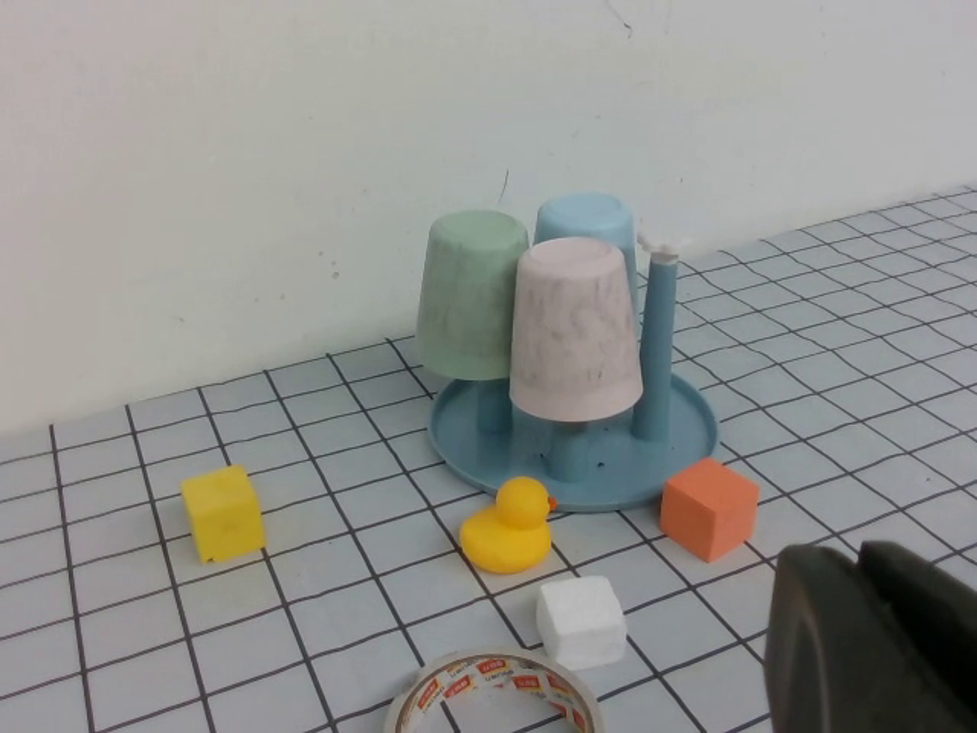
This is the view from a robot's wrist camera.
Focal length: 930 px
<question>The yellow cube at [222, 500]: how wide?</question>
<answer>Something like 1.4 inches.</answer>
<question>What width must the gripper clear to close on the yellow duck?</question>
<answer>Maybe 2.1 inches.</answer>
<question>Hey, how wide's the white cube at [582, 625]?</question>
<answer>Probably around 1.6 inches.</answer>
